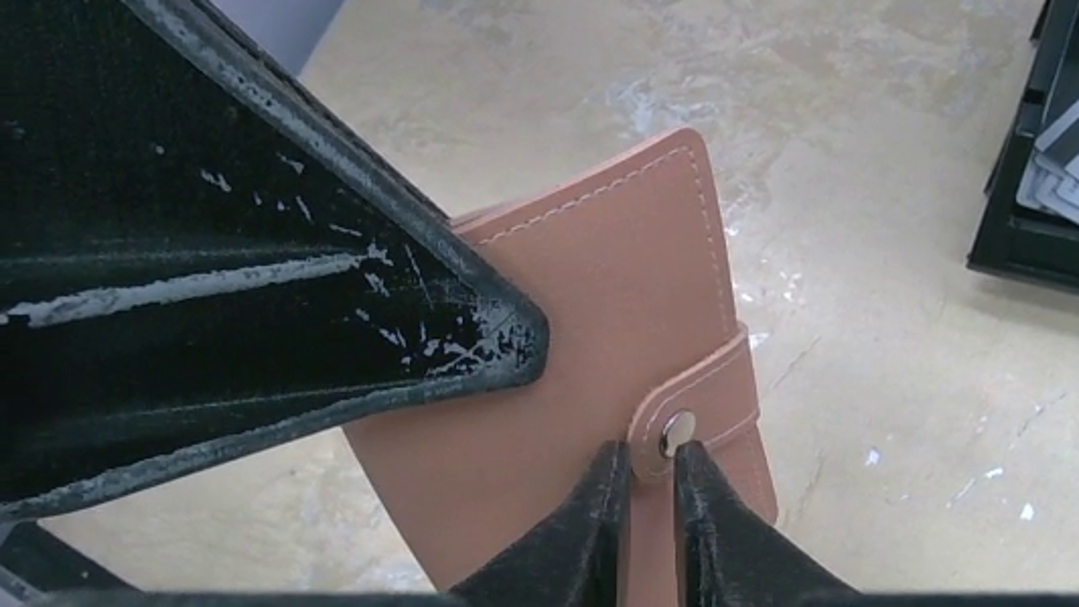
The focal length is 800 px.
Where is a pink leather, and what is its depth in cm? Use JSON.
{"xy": [621, 252], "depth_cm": 13.7}
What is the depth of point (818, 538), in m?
0.37
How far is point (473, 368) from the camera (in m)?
0.12
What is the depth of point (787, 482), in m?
0.38
